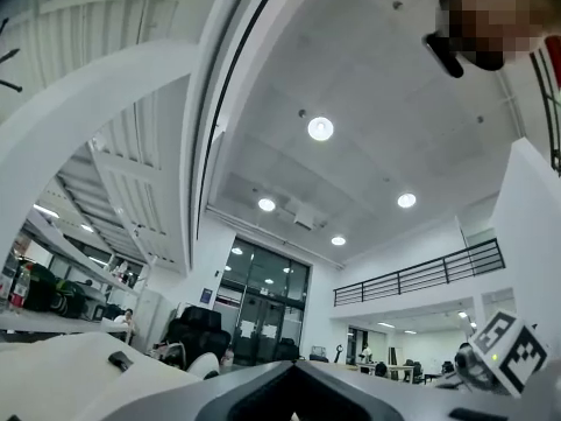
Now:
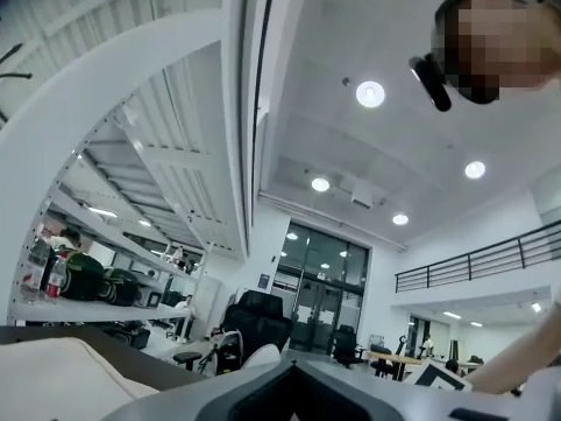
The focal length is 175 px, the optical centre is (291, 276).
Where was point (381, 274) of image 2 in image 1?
[320, 290]
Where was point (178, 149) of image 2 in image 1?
[132, 160]
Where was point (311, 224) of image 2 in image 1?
[256, 241]
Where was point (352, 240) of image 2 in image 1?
[294, 258]
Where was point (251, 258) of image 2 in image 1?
[194, 272]
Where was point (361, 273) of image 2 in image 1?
[302, 288]
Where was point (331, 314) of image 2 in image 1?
[273, 328]
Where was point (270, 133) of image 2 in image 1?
[224, 151]
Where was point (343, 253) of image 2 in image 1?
[286, 270]
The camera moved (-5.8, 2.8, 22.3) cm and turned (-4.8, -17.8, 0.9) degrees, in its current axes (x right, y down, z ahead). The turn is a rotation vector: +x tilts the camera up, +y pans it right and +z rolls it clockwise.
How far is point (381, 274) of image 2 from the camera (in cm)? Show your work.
In image 1: (320, 290)
Lens distortion: too large to triangulate
Depth by eye ≈ 626.8 cm
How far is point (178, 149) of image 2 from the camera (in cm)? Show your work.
In image 1: (132, 160)
Lens distortion: too large to triangulate
Depth by eye ≈ 174.1 cm
